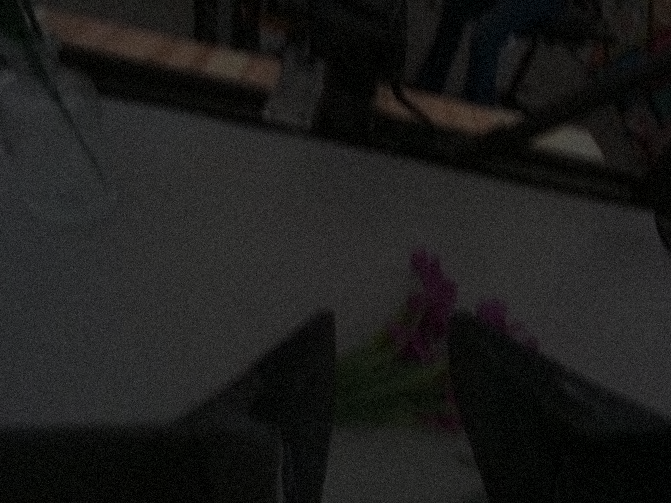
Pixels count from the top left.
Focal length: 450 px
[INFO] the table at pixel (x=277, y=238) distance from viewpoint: 37.0 cm.
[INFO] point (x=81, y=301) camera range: 30.1 cm.
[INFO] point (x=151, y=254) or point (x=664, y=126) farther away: Point (x=664, y=126).
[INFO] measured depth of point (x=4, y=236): 32.6 cm.
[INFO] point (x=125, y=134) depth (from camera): 42.4 cm.
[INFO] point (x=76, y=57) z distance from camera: 48.8 cm.
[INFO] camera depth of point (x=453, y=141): 48.9 cm.
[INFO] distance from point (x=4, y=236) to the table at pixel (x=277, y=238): 19.2 cm.
